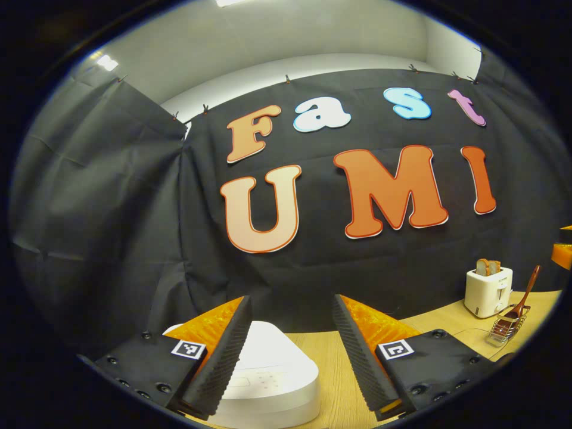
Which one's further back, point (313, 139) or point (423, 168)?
That's point (313, 139).
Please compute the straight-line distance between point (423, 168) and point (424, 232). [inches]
About 7.1 in.
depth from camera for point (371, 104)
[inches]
Approximately 17.6 in.
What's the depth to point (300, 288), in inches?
Around 16.4 in.
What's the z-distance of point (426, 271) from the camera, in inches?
Around 14.7 in.
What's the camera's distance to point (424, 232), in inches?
The depth is 14.7 in.
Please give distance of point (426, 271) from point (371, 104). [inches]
Somewhere around 22.1 in.
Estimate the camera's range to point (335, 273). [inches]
15.9 in or so.
